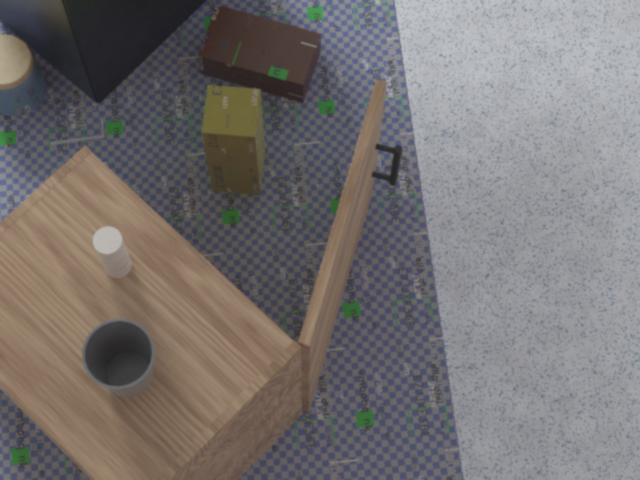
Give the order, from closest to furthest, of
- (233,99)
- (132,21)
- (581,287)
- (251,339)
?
(251,339), (233,99), (132,21), (581,287)

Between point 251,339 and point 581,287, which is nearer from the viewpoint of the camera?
point 251,339

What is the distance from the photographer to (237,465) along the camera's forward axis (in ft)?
5.838

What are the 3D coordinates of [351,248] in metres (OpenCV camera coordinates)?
(0.043, 0.011, 1.853)

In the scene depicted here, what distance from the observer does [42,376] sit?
1.537 m

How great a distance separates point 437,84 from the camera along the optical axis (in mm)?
2825

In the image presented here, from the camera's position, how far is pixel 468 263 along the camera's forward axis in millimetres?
2698

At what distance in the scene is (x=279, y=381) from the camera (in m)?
1.594

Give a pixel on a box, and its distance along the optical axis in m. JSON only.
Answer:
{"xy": [259, 53], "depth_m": 2.005}

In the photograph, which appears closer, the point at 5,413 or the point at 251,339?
the point at 251,339

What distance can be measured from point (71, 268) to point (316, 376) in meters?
0.412

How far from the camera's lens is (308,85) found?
204.7 centimetres

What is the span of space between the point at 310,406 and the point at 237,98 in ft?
1.422

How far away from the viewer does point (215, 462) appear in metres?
1.641

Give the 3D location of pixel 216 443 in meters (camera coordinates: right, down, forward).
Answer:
(-0.118, 0.232, 1.562)

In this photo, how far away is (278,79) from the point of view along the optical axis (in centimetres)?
199.6

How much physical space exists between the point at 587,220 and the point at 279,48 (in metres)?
0.965

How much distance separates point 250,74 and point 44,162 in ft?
1.079

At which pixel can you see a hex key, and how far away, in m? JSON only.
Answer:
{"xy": [85, 138], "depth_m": 2.020}
